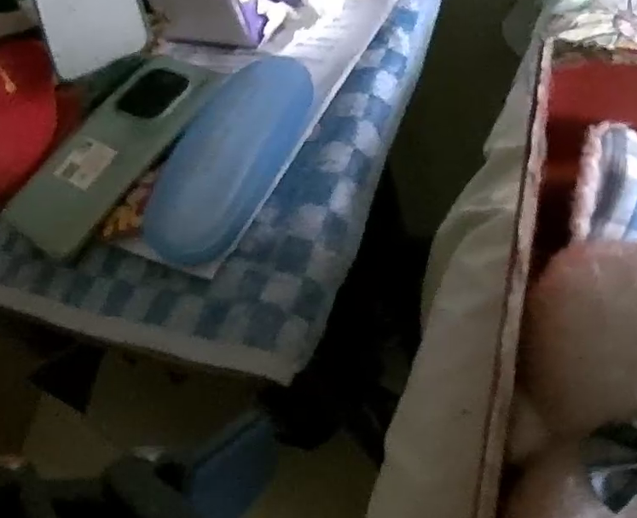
Input: From the camera's point of view, which is nearer: the point at x=468, y=24 or the point at x=243, y=189?
Output: the point at x=243, y=189
Input: What depth does the camera see the point at x=270, y=74 at (centimetres)? Write numbers in words.
Output: thirty-eight centimetres
Input: Say the depth of the point at x=16, y=222. Use centimetres. Write numbers in words.
Output: thirty-seven centimetres
Input: How far is the point at x=414, y=497 from where the picture was taken (centimetres)? Write numbers in words.
Output: twenty-four centimetres
Input: What's the range from the camera to the point at x=328, y=68 (centimetres)? Write numbers in words.
Output: forty centimetres
Input: How far away from the viewer does the point at x=115, y=68 sit (centimetres)? Write numbers in words.
Output: forty-four centimetres
Input: Determine the distance from the point at x=270, y=74 to the point at x=115, y=68. Use centimetres. Write numbers in words.
Output: fourteen centimetres
